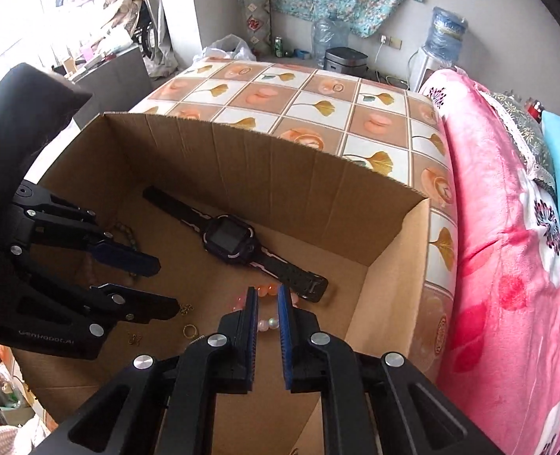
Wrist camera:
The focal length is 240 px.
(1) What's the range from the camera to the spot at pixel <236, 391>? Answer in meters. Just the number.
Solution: 0.065
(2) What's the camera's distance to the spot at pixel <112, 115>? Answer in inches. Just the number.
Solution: 7.1
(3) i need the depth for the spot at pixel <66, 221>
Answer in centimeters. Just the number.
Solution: 11.1
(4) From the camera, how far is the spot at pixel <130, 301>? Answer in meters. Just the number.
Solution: 0.111
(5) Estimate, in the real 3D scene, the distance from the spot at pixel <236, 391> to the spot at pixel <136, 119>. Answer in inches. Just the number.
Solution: 8.8
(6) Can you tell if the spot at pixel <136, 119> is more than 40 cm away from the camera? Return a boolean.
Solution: False
